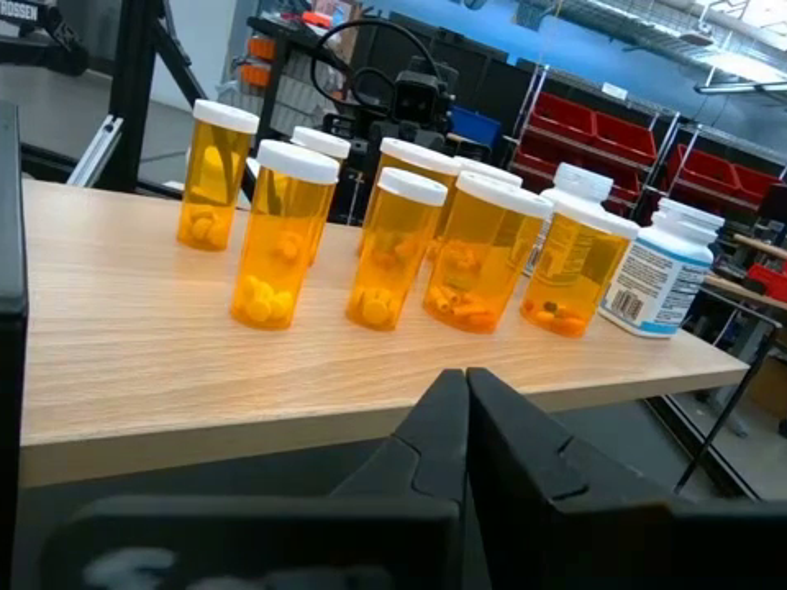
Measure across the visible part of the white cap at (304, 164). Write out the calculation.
Actual span ~ 2.6 cm
Opposite edges: (258, 149), (336, 175)
Span in the image = sqrt((336 - 258)**2 + (175 - 149)**2) = 82 px
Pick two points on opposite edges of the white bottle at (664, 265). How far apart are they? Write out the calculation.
Actual span ~ 8.1 cm
Opposite edges: (632, 331), (693, 209)
Span in the image = sqrt((693 - 632)**2 + (331 - 209)**2) = 136 px
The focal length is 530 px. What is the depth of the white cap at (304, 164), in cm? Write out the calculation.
Distance from the camera = focal length * actual span / span in the image = 530 * 2.6 / 82 = 16.8 cm
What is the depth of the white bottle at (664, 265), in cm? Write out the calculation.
Distance from the camera = focal length * actual span / span in the image = 530 * 8.1 / 136 = 31.6 cm
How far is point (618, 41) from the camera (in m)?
3.928
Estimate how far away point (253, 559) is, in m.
0.036
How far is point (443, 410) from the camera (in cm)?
8.3
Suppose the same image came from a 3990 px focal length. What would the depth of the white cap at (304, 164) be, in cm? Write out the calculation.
Distance from the camera = focal length * actual span / span in the image = 3990 * 2.6 / 82 = 126.5 cm
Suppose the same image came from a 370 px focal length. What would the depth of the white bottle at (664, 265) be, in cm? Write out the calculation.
Distance from the camera = focal length * actual span / span in the image = 370 * 8.1 / 136 = 22.0 cm
